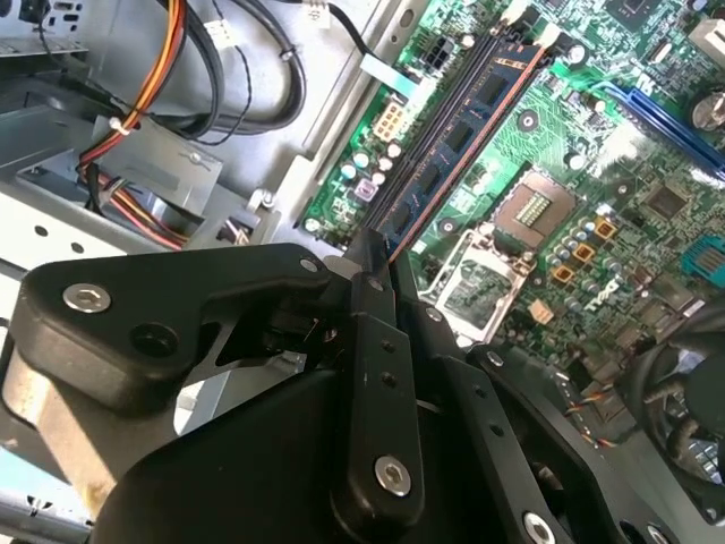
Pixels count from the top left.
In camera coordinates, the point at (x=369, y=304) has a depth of 108 mm.
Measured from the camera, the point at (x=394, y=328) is 104 mm away.
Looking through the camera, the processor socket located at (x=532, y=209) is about 276 mm away.
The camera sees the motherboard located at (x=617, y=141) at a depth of 256 mm.
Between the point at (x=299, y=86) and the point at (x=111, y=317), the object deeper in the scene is the point at (x=299, y=86).
